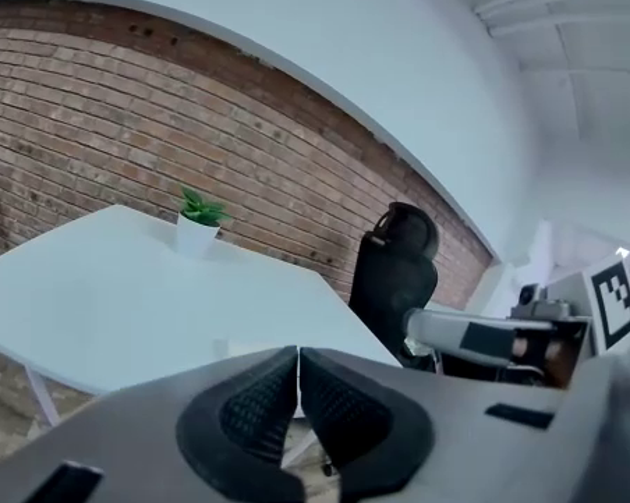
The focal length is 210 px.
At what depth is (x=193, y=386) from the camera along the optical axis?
0.196ft

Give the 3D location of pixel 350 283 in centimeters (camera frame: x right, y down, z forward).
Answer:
(20.9, 18.9, 123.1)

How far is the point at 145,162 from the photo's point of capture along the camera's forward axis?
0.611 m

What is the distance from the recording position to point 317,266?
109.1cm

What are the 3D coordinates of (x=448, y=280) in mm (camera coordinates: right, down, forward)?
(1198, 269, 1745)

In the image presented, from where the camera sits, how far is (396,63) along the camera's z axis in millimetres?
731

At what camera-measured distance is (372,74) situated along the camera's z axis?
0.713 meters

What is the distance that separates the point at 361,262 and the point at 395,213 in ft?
0.917

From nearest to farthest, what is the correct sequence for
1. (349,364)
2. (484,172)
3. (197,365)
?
1. (349,364)
2. (197,365)
3. (484,172)

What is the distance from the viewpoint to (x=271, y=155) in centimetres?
80.3

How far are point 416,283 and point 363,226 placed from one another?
557 mm

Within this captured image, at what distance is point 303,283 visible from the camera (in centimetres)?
70.8

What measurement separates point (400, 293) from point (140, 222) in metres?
0.852

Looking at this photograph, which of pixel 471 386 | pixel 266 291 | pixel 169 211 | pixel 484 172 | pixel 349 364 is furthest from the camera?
pixel 484 172

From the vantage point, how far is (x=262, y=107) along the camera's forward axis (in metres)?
0.718

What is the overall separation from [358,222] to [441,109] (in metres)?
0.776

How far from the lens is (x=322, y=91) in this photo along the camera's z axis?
71.6 centimetres

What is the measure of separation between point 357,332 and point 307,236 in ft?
1.859

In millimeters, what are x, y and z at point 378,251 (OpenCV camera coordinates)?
(250, 1, 819)

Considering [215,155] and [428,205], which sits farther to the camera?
[428,205]

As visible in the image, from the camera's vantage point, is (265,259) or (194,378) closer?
(194,378)

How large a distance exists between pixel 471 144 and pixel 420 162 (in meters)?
0.550
